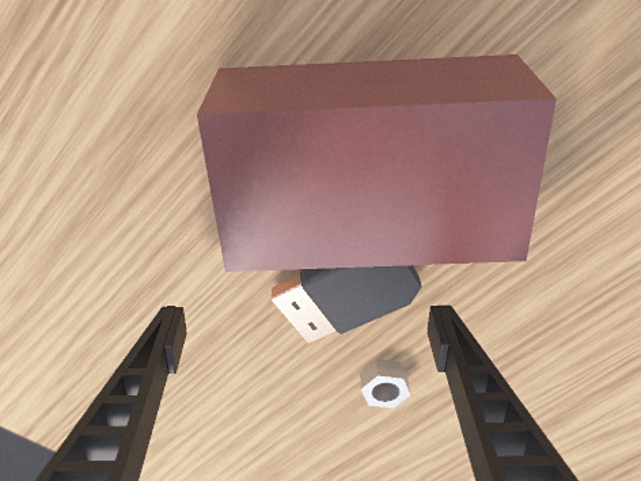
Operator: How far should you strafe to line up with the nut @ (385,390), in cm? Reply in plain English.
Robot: For the nut @ (385,390): 2.8 cm to the right.
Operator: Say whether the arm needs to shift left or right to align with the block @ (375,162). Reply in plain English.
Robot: Right, I think.
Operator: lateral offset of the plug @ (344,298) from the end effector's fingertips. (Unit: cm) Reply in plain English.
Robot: 1.2 cm to the right.
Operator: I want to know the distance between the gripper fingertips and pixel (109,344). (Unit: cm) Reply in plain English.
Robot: That's about 8.4 cm.
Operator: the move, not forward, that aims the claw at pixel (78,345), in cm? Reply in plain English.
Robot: 8.4 cm to the left and 3.3 cm down to line up with pixel (78,345).
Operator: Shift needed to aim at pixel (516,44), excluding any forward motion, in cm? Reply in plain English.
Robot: 5.5 cm to the right and 7.5 cm up in the gripper frame.
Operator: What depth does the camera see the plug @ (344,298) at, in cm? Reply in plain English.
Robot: Maybe 18.6 cm.
